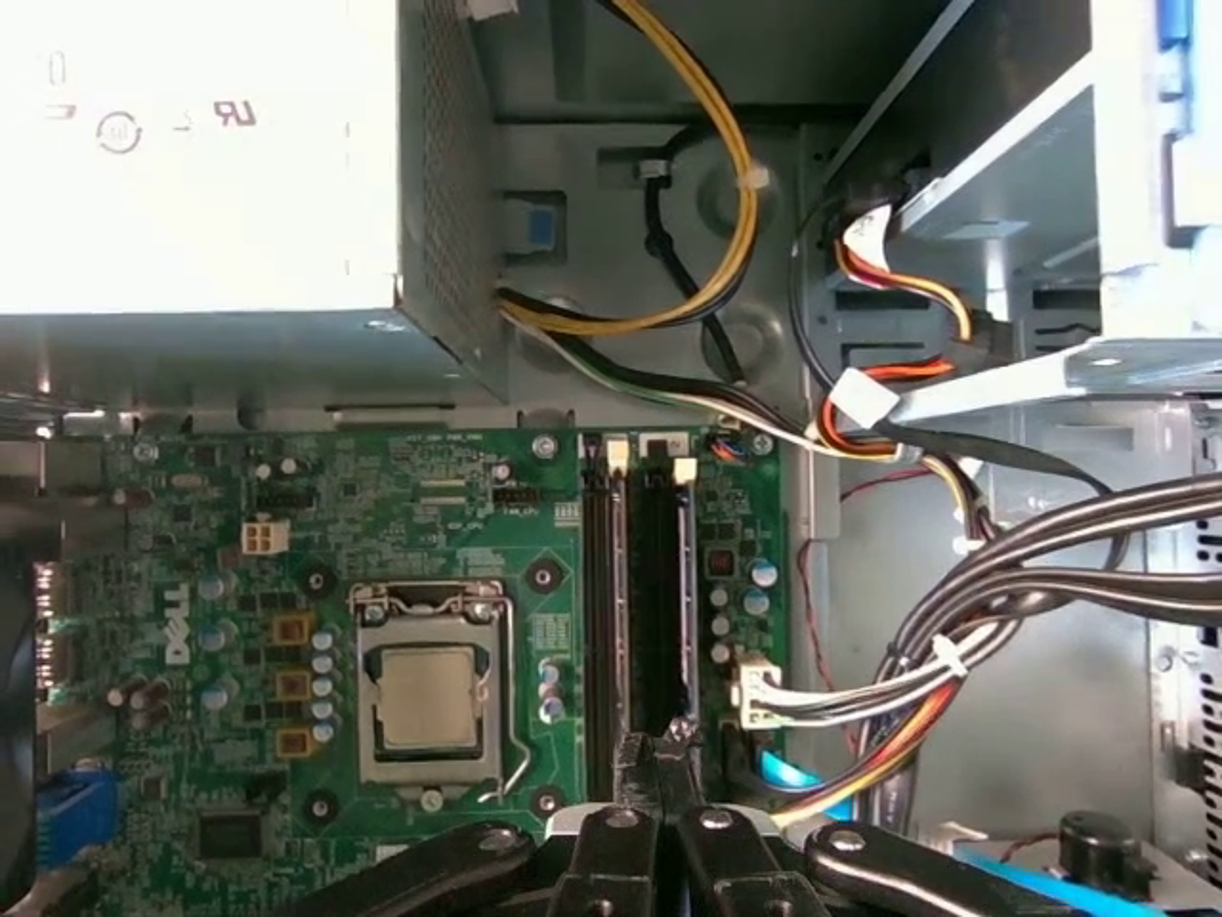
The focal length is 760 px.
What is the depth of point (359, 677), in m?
0.245
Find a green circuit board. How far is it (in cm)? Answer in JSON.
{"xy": [252, 807], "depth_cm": 24.8}
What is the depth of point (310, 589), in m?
0.251
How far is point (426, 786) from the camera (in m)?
0.248
